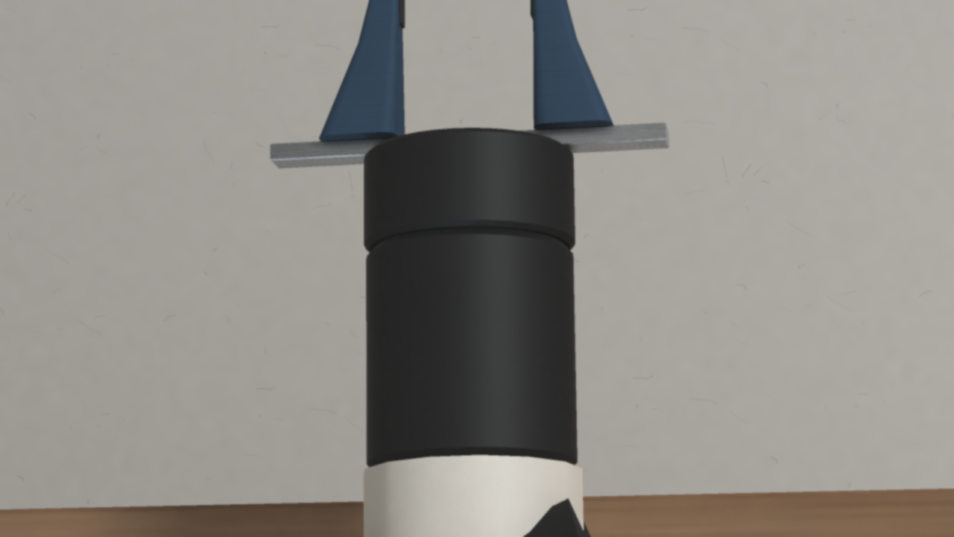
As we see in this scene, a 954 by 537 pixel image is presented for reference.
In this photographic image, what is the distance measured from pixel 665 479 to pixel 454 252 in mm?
872

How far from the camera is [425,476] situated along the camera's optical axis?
0.87 meters

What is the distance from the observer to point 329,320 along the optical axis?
178.9cm

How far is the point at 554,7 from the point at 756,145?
86.1cm

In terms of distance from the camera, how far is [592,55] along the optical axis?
5.910 feet

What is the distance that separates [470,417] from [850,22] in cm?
96.4

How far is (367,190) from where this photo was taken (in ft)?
3.00

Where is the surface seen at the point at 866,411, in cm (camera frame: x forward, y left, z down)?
(172.7, -24.4, 9.0)

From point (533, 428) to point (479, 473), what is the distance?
0.03 m

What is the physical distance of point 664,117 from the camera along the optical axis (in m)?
1.79

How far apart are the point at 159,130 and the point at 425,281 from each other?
97.3 cm

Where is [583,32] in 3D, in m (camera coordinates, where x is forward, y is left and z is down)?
(1.806, -0.070, -0.155)

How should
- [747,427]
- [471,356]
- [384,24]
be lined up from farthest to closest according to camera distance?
1. [747,427]
2. [384,24]
3. [471,356]

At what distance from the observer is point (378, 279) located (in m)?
0.90

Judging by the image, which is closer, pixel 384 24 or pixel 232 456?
pixel 384 24

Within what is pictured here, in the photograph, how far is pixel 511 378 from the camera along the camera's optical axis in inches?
34.54

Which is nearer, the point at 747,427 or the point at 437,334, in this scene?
the point at 437,334

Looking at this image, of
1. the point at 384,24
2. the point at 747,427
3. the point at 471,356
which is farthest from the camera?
the point at 747,427

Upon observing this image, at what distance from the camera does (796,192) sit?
5.783 feet

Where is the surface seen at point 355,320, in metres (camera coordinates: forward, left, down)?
(1.786, 0.079, 0.034)

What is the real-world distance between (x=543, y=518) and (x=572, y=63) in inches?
6.11

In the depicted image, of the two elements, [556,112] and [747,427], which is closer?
[556,112]

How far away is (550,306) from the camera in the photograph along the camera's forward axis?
0.89 meters
